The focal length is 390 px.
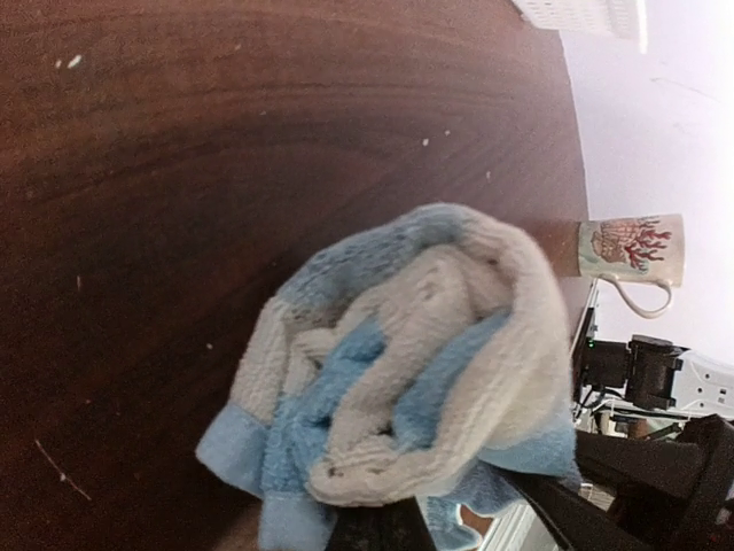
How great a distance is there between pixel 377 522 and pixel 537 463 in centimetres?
5.2

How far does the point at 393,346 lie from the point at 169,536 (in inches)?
2.94

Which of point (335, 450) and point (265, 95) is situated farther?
point (265, 95)

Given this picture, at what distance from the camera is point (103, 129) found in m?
0.06

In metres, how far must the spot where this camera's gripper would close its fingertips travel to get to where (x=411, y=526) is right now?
0.03

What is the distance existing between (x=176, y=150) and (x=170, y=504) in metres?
0.08

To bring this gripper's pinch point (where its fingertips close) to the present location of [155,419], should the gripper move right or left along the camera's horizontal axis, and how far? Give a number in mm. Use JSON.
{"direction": "left", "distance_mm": 50}

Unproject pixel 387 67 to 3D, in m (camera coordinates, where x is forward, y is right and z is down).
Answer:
(0.131, 0.004, -0.084)

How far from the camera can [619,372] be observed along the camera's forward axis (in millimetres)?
420

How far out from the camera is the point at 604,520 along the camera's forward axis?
0.09m

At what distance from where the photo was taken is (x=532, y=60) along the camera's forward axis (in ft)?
0.96

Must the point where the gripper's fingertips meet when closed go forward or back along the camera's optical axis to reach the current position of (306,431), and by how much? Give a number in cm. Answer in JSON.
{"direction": "back", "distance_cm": 2.0}

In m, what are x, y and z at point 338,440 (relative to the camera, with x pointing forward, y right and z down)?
(0.070, -0.007, 0.029)

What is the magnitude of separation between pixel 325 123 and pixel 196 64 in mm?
44

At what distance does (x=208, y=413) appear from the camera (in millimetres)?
84

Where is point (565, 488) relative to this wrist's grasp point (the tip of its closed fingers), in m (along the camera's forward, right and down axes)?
(0.005, 0.057, 0.009)

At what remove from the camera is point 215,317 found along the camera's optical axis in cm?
8.6

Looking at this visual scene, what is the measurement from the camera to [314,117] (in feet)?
0.35

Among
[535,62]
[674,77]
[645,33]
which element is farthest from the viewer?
[674,77]

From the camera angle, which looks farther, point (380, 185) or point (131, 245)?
point (380, 185)

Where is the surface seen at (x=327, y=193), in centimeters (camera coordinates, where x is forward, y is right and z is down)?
(11.2, -1.5, -2.8)

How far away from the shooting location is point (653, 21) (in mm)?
377

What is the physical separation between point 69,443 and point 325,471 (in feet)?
0.18

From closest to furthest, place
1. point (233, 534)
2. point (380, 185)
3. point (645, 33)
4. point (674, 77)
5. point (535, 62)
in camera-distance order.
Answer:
1. point (233, 534)
2. point (380, 185)
3. point (645, 33)
4. point (535, 62)
5. point (674, 77)

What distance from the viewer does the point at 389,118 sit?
13.4 cm

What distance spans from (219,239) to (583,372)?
494 millimetres
